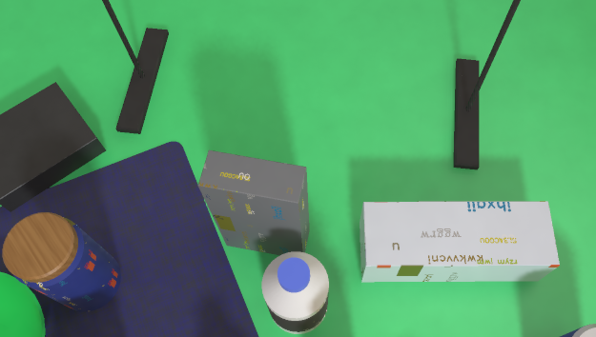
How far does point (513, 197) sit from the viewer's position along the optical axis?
2.338ft

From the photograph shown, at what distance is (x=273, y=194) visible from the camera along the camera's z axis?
1.729 ft

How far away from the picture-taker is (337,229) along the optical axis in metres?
0.704

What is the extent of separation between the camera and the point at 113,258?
2.218 feet

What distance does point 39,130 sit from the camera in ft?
2.396

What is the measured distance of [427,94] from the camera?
77.7 centimetres

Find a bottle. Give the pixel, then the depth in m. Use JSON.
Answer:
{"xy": [296, 291], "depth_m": 0.547}

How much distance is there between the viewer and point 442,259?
2.011ft

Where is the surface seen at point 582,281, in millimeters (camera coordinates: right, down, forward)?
(327, 130, 667)

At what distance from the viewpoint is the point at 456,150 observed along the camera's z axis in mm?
729

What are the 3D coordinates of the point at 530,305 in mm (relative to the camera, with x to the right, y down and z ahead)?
(263, 154, 659)

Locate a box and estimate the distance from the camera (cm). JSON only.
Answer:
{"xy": [256, 202], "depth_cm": 54.3}

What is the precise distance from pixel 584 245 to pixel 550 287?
6.9 cm
